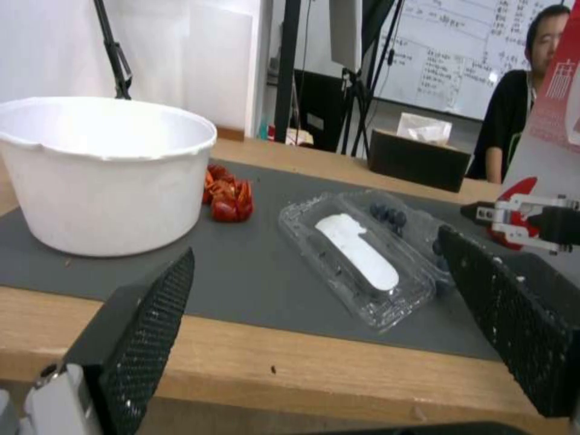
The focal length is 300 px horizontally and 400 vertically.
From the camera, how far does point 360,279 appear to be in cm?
31.7

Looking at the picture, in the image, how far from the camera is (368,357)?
0.255 metres

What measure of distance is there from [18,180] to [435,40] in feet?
9.354

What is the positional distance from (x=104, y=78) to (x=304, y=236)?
0.693 meters

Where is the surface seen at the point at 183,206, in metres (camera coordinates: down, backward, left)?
(-0.011, -0.336, 0.121)

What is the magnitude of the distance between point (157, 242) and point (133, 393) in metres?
0.273

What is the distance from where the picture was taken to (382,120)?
2.742 metres

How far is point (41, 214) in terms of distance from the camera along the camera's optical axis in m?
0.281

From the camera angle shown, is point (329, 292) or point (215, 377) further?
point (329, 292)

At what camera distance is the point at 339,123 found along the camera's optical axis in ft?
8.827

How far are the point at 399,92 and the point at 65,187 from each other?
2.730 meters

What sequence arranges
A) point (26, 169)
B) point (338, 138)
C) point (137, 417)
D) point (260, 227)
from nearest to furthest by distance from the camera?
point (137, 417) → point (26, 169) → point (260, 227) → point (338, 138)

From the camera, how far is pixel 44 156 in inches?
9.74

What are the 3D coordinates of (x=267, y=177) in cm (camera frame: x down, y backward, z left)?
(-6.3, -58.6, 4.3)

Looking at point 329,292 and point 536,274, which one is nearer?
point 536,274

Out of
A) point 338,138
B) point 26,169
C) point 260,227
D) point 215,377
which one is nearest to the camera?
point 215,377

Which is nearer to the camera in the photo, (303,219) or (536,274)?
(536,274)

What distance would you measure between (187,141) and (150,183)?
15.4cm

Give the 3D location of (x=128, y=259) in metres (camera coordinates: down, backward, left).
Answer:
(0.032, -0.310, 0.171)

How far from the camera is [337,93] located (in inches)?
103.94

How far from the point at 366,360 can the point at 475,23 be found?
2.922 m

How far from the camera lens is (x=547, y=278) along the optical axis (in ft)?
0.263

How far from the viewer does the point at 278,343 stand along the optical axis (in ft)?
0.829
